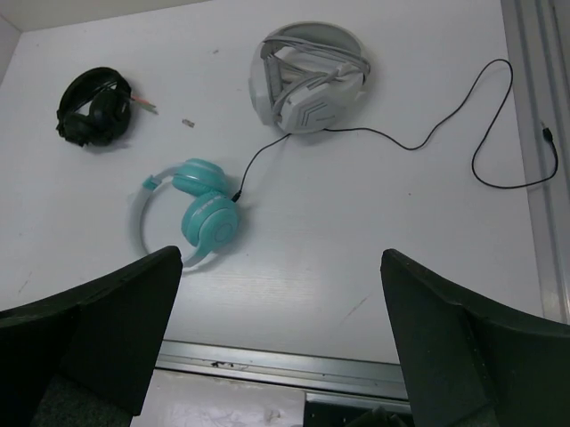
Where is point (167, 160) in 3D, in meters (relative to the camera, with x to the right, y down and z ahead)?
(-0.230, -0.093, 0.643)

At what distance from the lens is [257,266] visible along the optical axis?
0.537m

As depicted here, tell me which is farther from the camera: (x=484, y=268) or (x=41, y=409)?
(x=484, y=268)

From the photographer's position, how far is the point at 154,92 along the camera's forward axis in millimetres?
706

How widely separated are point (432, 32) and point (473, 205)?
0.317 meters

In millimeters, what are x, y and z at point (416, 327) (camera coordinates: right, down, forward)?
(38, 36, 107)

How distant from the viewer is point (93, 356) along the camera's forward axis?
0.279 feet

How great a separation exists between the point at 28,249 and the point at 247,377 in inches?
19.55

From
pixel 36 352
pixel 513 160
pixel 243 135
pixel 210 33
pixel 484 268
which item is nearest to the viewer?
pixel 36 352

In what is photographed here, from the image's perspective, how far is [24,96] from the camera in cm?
80.2

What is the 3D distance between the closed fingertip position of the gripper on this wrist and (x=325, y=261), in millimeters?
373

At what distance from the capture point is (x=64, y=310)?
79mm

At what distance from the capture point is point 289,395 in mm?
463

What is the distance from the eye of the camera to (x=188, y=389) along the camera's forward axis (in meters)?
0.497

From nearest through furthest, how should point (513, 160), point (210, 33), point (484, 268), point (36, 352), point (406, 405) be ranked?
point (36, 352) < point (406, 405) < point (484, 268) < point (513, 160) < point (210, 33)

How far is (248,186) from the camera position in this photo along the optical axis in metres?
0.585

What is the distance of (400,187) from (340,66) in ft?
0.655

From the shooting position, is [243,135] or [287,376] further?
[243,135]

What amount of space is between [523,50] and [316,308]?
0.523m

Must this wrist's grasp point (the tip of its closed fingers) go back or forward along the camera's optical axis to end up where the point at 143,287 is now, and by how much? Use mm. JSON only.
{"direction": "back", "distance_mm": 36}

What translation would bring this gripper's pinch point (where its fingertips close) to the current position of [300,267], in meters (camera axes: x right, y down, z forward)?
(0.017, 0.065, 0.371)

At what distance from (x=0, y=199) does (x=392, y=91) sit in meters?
0.801

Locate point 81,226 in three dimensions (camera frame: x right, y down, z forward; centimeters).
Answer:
(-39.2, 2.9, 64.3)

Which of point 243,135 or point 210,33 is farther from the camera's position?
point 210,33

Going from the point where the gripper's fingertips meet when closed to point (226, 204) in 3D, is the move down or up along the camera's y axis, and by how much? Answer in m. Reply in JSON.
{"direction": "up", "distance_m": 0.029}

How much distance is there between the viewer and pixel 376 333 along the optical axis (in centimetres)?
46.7

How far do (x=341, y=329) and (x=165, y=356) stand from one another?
10.72 inches
